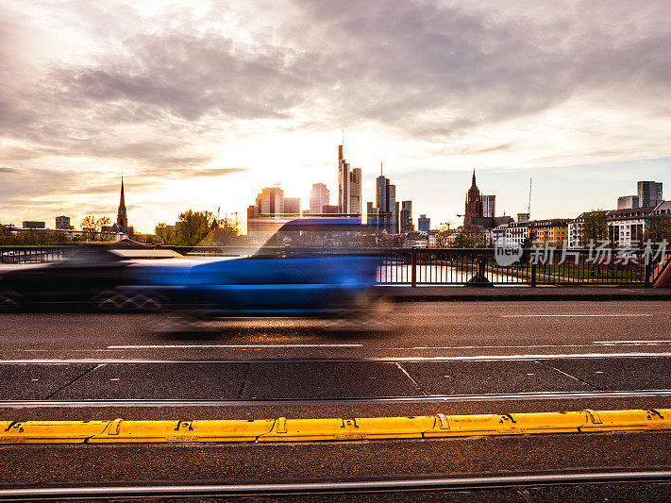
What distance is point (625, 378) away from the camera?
570 cm

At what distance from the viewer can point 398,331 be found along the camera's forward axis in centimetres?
884

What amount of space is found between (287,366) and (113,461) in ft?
9.32

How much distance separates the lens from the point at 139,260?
11.6m

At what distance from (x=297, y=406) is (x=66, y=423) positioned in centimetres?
194

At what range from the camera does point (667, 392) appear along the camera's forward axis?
522 centimetres

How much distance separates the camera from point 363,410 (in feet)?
15.1

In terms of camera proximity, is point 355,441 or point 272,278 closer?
point 355,441

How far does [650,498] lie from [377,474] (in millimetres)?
1667

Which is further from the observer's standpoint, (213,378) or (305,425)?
(213,378)

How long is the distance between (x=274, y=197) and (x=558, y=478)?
635 inches

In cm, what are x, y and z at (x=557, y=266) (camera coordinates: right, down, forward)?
(802, 55, 1844)

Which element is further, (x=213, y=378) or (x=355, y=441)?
(x=213, y=378)

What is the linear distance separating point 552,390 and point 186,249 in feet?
45.1

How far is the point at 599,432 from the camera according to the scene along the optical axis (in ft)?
13.4

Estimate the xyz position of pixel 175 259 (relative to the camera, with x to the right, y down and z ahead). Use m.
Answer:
(-3.73, 0.18, 11.67)

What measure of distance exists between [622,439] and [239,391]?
342 cm

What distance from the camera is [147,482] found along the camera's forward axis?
10.6 ft

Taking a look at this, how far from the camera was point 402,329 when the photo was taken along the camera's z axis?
905 centimetres

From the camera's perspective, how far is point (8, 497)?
120 inches

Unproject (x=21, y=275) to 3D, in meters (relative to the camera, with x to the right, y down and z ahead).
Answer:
(-7.08, 0.53, 11.26)

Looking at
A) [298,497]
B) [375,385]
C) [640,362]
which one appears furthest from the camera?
[640,362]

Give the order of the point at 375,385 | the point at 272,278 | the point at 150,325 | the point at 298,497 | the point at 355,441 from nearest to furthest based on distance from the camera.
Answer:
the point at 298,497, the point at 355,441, the point at 375,385, the point at 150,325, the point at 272,278
